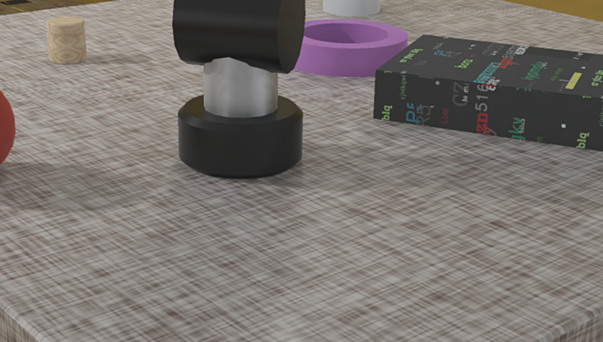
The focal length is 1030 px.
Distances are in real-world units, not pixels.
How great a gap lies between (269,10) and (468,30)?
46.2 centimetres

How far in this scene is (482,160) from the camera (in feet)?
2.172

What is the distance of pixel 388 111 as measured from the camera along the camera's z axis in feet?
2.404

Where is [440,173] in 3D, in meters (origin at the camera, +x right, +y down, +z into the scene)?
(0.087, 0.002, 0.639)

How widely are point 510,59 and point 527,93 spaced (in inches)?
3.14

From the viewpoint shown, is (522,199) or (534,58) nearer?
(522,199)

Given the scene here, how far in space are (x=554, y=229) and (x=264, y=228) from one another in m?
0.159

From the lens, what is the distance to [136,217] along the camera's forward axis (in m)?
0.564

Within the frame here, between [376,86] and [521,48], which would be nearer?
[376,86]

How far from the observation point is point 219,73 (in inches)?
24.19

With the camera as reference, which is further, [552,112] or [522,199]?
[552,112]

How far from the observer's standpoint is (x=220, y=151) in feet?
2.008

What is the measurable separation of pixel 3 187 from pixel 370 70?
0.349 m

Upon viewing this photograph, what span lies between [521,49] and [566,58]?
0.037m

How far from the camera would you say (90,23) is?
100.0 cm

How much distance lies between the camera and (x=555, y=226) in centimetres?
56.5

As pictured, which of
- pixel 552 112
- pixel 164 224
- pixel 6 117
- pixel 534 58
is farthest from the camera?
pixel 534 58

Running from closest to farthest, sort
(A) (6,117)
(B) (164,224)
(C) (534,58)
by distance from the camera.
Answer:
(B) (164,224)
(A) (6,117)
(C) (534,58)

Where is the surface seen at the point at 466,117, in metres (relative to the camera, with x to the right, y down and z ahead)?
(0.114, -0.037, 0.712)

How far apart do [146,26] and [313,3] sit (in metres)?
0.208

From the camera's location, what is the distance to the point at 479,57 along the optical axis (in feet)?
2.518

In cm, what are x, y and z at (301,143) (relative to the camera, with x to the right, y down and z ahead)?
(0.0, -1.7, 64.2)

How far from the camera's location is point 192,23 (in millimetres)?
600
